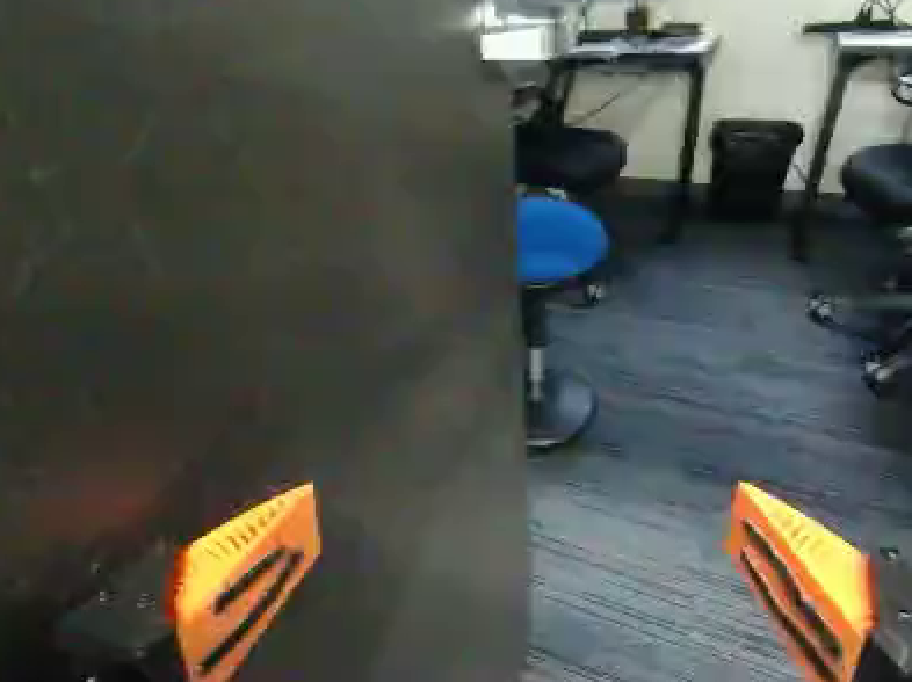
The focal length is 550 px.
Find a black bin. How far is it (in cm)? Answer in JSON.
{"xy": [753, 170], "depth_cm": 248.0}
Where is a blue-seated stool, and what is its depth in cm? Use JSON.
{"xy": [555, 242], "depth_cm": 118.5}
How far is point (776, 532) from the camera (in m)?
0.15
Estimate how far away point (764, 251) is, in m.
2.34
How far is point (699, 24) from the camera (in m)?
2.43
